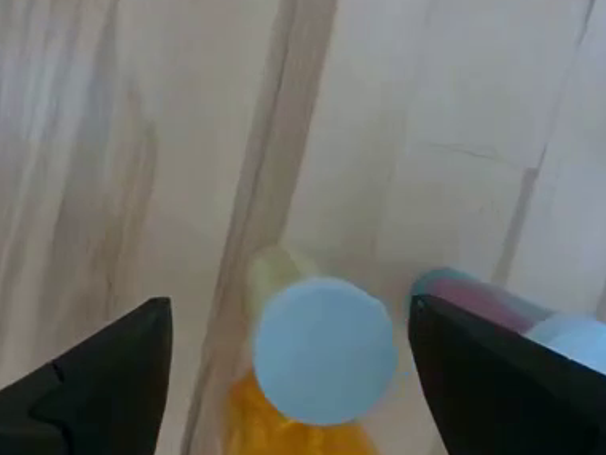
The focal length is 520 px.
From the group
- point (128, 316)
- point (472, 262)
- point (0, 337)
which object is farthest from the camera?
point (472, 262)

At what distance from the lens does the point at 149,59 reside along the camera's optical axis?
0.139 metres

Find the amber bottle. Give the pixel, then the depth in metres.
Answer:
(291, 443), 0.117 metres

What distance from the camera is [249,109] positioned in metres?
0.145

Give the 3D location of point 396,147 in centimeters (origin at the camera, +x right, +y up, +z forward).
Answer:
(2.7, 2.3, 15.5)

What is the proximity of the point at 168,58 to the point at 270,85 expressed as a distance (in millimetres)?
29

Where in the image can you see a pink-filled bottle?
(495, 304)

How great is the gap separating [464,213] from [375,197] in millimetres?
28

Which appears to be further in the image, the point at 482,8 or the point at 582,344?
the point at 482,8

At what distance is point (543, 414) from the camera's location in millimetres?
68

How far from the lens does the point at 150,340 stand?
0.276 ft

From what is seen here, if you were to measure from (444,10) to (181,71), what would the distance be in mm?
77

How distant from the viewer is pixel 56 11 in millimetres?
133

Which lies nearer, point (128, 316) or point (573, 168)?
point (128, 316)

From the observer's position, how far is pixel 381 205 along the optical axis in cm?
15.6

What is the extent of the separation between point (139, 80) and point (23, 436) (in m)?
0.111

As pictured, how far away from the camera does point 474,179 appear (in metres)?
0.160

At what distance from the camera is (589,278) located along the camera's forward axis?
0.563 feet

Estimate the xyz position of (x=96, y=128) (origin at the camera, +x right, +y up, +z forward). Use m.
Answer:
(-0.057, 0.027, 0.138)
